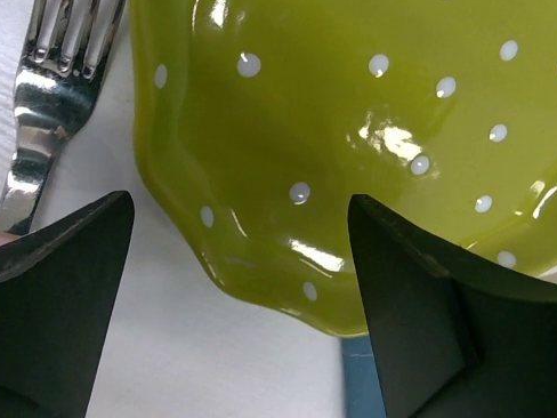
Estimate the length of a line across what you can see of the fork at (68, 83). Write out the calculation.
True size ≈ 2.4 cm
Edge pixels: (17, 71), (99, 91)
Apparent size = sqrt((99 - 17)^2 + (91 - 71)^2) = 84 px
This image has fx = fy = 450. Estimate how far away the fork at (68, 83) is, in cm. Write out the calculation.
Depth = focal length * true size / apparent size = 450 * 2.4 / 84 = 12.9 cm
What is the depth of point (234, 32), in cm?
13.7
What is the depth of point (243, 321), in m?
0.184
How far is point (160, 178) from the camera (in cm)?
13.6
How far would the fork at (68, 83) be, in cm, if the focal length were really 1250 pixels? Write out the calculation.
Depth = focal length * true size / apparent size = 1250 * 2.4 / 84 = 35.7 cm
